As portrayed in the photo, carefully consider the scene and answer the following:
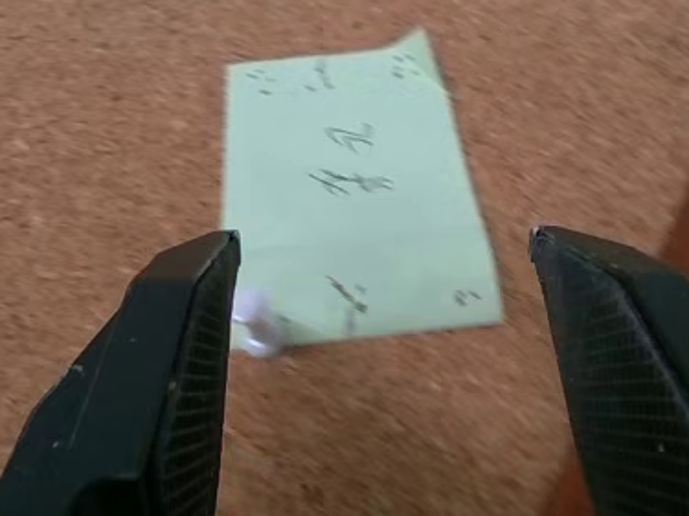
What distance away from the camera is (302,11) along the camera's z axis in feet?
0.596

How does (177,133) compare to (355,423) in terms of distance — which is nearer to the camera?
(355,423)

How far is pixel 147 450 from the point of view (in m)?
0.063

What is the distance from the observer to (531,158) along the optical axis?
0.501 feet

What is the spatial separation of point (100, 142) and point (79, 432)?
107 millimetres

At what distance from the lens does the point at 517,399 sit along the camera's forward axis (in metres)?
0.124

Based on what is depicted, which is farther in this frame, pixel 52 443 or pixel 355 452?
pixel 355 452

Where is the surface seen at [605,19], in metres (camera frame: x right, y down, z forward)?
(0.065, -0.059, 0.177)

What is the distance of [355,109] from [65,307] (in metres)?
0.075

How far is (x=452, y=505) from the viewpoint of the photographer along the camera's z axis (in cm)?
11.5

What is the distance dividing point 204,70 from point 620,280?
0.390ft

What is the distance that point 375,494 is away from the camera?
0.116 metres

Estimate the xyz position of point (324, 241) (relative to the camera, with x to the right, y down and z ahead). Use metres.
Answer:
(-0.004, -0.003, 0.142)

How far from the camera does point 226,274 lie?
102mm

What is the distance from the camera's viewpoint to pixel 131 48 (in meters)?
0.175

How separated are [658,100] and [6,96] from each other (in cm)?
15.2

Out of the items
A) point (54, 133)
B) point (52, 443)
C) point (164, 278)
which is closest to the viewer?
point (52, 443)

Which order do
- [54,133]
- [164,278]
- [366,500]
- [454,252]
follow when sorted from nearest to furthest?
[164,278]
[366,500]
[454,252]
[54,133]

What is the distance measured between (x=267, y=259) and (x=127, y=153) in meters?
0.044

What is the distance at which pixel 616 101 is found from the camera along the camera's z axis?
161mm

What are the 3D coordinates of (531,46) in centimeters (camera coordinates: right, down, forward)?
(4.5, -5.1, 17.2)

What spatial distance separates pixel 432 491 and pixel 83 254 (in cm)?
7.9

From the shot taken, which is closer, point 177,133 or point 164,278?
point 164,278
